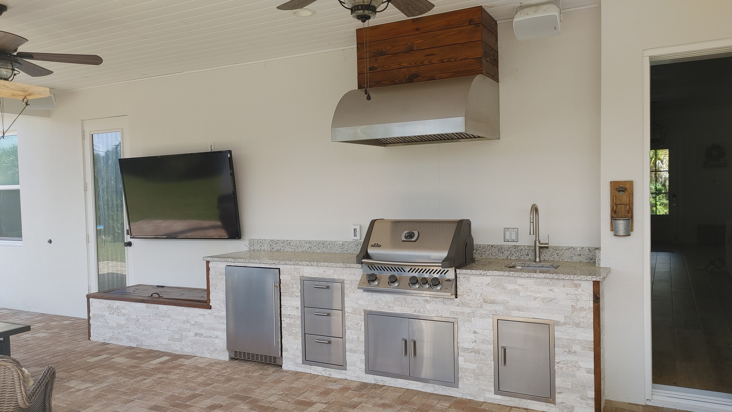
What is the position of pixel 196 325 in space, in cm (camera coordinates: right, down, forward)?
(-141, 99, 435)

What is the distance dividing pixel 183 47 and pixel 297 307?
228 centimetres

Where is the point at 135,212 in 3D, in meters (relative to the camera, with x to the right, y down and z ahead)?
(-2.32, 0.07, 5.26)

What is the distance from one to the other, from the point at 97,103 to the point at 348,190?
3.17m

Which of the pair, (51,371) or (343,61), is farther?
(343,61)

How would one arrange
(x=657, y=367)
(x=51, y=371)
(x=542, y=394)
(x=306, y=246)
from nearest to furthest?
(x=51, y=371) < (x=542, y=394) < (x=657, y=367) < (x=306, y=246)

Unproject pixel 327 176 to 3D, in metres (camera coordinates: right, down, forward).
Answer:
(-0.32, -0.25, 4.42)

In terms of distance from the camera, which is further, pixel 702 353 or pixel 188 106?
pixel 188 106

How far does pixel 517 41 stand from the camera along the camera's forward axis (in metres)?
3.64

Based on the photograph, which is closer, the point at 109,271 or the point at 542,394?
the point at 542,394

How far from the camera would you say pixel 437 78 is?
137 inches

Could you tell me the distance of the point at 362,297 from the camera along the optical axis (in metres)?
3.62

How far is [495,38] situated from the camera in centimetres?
364

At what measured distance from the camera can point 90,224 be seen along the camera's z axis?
574cm

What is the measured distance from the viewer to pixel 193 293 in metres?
4.82

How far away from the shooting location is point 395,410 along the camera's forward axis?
124 inches

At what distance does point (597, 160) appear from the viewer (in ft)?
11.3

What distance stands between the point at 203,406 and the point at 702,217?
27.6ft

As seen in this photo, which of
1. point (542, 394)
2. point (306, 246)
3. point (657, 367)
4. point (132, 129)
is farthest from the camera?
point (132, 129)

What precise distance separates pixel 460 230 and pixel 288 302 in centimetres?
142

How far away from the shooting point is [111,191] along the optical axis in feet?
18.5

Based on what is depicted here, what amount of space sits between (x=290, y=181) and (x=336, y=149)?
1.77ft

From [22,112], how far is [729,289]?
8.03 metres
